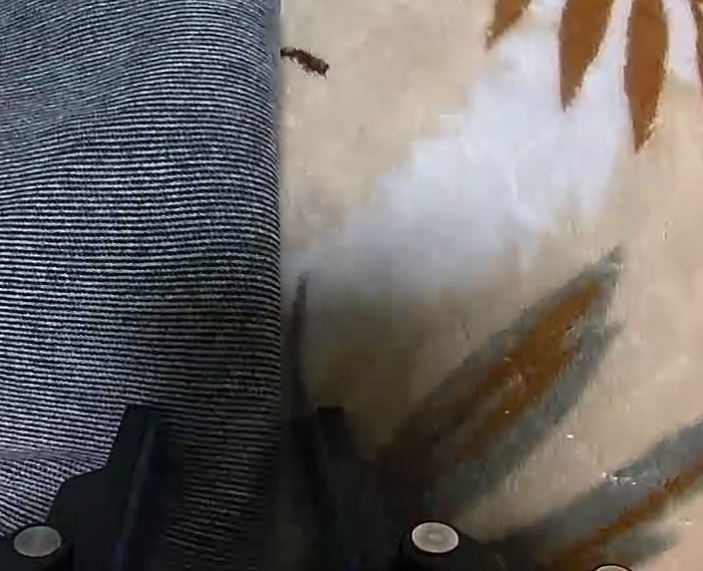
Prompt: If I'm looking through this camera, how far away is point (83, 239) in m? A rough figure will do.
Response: 0.12 meters

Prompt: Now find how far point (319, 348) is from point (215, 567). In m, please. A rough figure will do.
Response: 0.05 meters

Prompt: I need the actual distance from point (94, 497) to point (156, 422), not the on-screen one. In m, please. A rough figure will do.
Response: 0.02 meters

